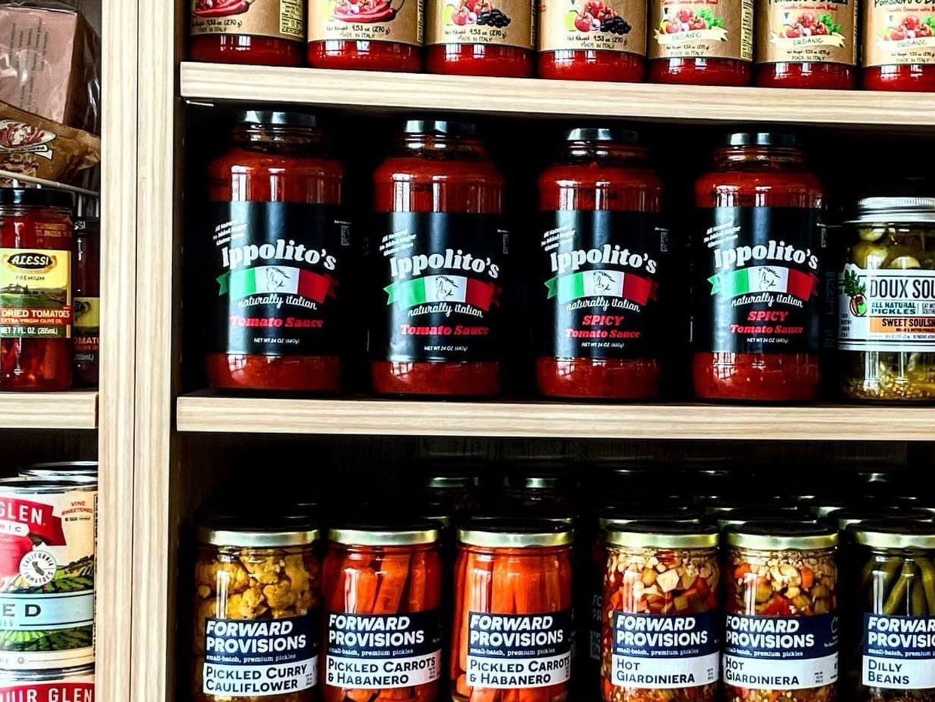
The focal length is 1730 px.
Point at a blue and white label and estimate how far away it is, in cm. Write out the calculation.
Position in the image: (780, 652)
Endpoints: (722, 657), (835, 649)
Apparent span = √((835 - 722)² + (657 - 649)²) = 113 px
True span ≈ 7.2 cm
Depth = focal length × true span / apparent span = 1730 × 7.2 / 113 = 110.2 cm
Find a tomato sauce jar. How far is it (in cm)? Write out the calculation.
Position in the image: (276, 256)
Endpoints: (274, 388), (276, 113)
Apparent span = √((276 - 274)² + (388 - 113)²) = 275 px
True span ≈ 17.3 cm
Depth = focal length × true span / apparent span = 1730 × 17.3 / 275 = 108.8 cm
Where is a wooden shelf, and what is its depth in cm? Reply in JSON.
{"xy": [662, 99], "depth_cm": 108.1}
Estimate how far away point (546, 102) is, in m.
1.075
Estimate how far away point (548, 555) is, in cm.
109.6
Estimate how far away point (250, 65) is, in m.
1.073
